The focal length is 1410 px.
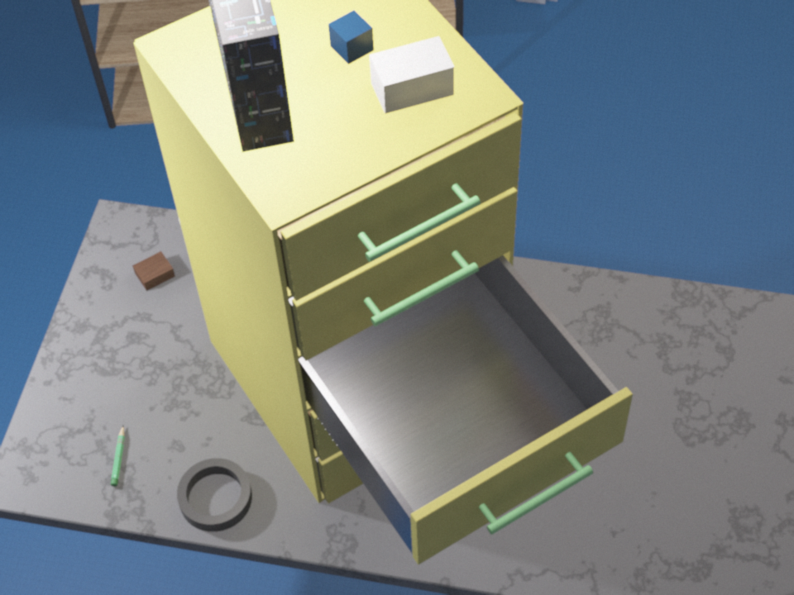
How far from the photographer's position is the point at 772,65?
3214mm

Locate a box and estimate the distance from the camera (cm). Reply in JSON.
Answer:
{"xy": [254, 71], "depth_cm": 140.9}

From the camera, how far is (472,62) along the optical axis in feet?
5.140

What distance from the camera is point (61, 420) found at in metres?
2.044

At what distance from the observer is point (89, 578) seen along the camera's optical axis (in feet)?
8.381

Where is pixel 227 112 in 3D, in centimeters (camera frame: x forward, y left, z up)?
(153.5, 18.5, 20.1)

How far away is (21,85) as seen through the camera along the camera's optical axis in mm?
3252

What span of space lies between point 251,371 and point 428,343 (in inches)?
10.85

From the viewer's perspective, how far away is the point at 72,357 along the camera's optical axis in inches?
82.87

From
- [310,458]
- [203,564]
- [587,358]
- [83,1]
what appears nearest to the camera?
[587,358]

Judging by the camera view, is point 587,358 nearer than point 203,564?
Yes

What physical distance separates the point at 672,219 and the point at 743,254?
16.6cm

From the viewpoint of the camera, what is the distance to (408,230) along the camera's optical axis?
1563 mm

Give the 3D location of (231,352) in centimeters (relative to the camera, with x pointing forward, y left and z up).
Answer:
(199.6, 23.3, -7.8)

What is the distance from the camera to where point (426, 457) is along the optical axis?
1703 millimetres

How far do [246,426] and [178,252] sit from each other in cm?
33.7

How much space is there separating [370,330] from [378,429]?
5.68 inches

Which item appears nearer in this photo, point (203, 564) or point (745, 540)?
point (745, 540)
